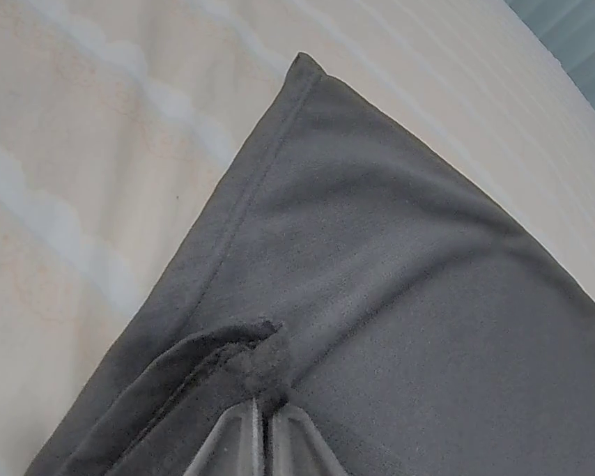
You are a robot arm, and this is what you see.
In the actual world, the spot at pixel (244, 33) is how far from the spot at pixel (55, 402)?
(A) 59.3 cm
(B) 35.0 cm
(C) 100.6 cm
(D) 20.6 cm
(D)
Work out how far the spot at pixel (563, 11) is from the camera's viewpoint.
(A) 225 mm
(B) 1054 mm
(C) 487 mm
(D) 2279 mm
(B)
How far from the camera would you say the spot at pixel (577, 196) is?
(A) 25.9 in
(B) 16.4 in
(B)
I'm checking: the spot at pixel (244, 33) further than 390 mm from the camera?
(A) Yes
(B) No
(B)
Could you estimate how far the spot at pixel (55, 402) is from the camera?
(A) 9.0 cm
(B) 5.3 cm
(A)
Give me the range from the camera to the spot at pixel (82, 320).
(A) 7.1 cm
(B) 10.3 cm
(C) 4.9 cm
(B)
